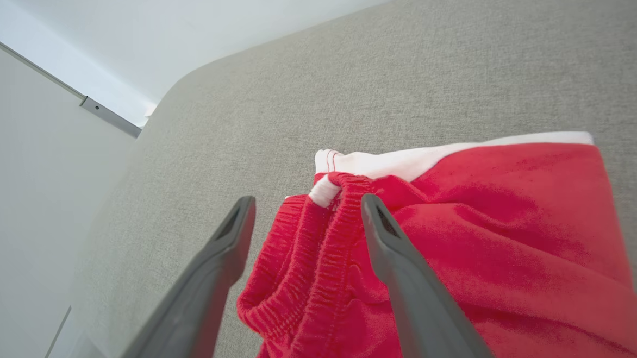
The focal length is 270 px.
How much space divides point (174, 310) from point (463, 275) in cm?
10.0

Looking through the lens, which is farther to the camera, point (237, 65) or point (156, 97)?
point (156, 97)

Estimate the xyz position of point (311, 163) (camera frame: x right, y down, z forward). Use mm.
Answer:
(-7, -14, 232)

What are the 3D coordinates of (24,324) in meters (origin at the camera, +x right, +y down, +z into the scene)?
(-0.835, 0.409, 0.677)

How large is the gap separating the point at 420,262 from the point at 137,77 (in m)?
1.113

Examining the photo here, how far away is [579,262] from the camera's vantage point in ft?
0.302

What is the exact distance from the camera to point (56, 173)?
2.917 feet

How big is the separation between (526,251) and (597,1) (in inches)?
8.07

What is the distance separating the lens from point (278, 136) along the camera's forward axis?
0.911 feet

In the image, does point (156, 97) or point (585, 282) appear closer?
point (585, 282)

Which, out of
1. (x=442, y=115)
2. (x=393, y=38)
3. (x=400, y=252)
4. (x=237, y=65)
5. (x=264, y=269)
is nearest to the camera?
(x=400, y=252)

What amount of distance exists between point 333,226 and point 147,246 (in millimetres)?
308

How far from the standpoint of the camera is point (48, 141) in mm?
884

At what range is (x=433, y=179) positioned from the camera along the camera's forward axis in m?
0.137

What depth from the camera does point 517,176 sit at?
11.4 centimetres

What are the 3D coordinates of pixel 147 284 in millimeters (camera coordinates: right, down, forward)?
(-198, 122, 297)

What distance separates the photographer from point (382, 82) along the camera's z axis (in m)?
0.238

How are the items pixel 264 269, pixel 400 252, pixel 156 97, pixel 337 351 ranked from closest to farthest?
1. pixel 400 252
2. pixel 337 351
3. pixel 264 269
4. pixel 156 97

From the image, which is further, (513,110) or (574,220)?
(513,110)

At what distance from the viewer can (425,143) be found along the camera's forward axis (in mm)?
185

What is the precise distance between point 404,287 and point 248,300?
0.308 ft

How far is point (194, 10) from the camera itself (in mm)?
599

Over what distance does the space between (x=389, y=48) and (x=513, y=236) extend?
21.5cm
